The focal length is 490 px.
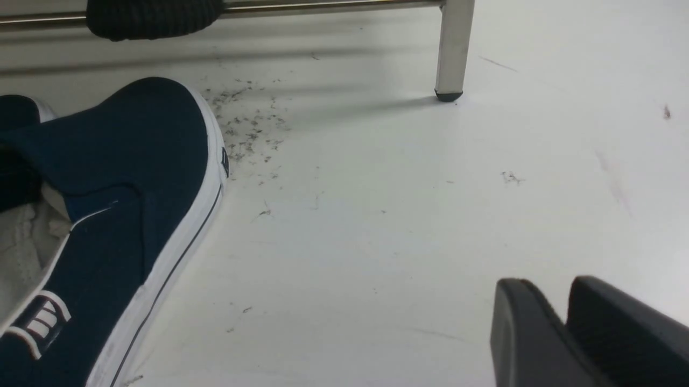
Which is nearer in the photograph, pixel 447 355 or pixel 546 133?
pixel 447 355

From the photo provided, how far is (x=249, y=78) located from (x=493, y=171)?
232 millimetres

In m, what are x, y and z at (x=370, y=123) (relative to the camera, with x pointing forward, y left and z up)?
(0.381, -0.012, 0.062)

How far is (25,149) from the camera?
213mm

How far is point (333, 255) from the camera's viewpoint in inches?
11.20

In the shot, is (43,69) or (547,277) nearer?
(547,277)

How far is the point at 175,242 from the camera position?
26.3 centimetres

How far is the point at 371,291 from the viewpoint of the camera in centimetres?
26.6

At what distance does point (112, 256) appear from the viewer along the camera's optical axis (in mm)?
224

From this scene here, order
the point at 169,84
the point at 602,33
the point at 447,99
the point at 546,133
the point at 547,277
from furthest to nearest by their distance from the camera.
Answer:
the point at 602,33
the point at 447,99
the point at 546,133
the point at 169,84
the point at 547,277

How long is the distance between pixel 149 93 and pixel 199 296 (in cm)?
14.2

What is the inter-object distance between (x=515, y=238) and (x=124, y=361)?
0.722 feet

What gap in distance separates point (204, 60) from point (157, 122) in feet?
0.636

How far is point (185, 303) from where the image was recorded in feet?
0.859

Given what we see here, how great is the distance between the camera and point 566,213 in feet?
1.008

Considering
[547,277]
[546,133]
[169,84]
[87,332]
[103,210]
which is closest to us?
[87,332]

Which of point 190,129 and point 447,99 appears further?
point 447,99

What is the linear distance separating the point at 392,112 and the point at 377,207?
0.363ft

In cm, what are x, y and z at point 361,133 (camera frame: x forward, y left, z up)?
(37.1, -0.5, 5.3)

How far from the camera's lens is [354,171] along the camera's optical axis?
1.112 ft

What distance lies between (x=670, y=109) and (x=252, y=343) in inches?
14.38

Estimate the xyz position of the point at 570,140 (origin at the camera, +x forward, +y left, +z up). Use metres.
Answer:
(0.361, -0.159, 0.046)

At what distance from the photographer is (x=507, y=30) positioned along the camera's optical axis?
0.498m
